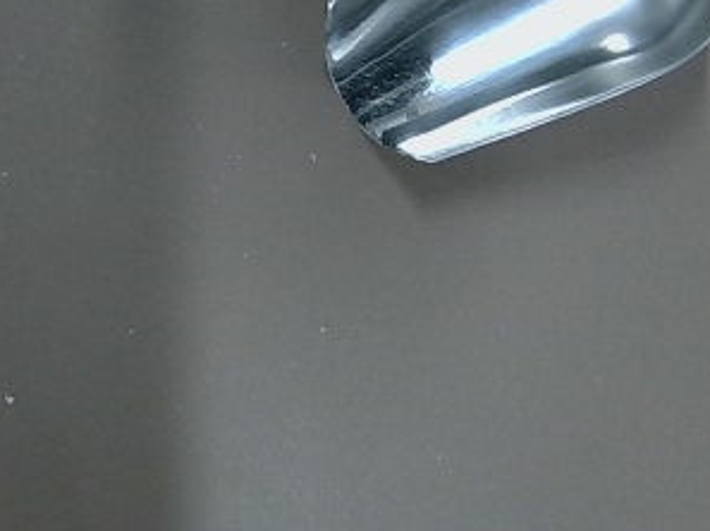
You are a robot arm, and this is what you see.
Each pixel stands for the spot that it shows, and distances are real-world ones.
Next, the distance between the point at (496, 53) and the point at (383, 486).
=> The real-world distance between the point at (496, 53) and the point at (383, 486) is approximately 6.3 in.
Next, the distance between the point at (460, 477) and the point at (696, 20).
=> The real-world distance between the point at (460, 477) and the point at (696, 20) is approximately 7.1 in.
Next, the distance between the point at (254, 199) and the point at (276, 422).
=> The real-world distance between the point at (254, 199) and the point at (276, 422) is approximately 3.2 in.
